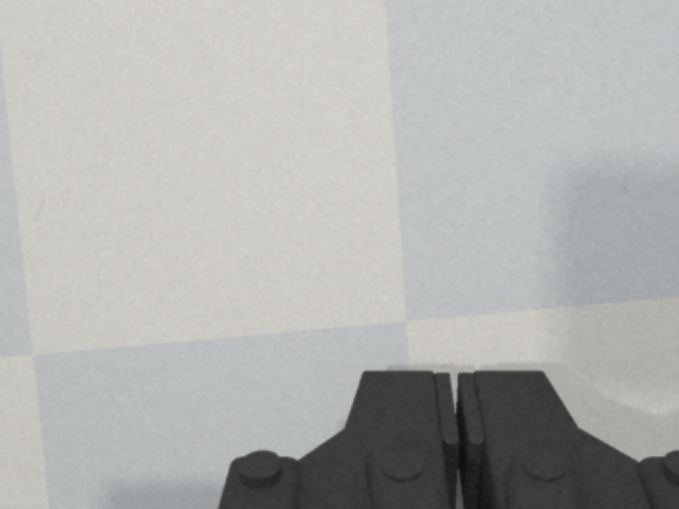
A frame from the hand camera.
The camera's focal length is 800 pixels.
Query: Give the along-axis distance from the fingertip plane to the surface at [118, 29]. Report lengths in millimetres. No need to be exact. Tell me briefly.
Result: 20 mm forward.
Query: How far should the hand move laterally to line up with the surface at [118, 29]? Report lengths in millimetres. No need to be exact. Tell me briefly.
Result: Roughly 45 mm to the left.
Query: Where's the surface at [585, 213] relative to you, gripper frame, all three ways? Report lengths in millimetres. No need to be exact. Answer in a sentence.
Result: I'd say 20 mm to the right, 21 mm up and 18 mm forward.
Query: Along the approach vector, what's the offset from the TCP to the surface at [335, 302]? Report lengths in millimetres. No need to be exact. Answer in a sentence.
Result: The surface at [335, 302] is 10 mm ahead.
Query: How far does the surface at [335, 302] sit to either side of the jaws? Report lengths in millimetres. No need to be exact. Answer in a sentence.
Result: It comes to 16 mm to the left.
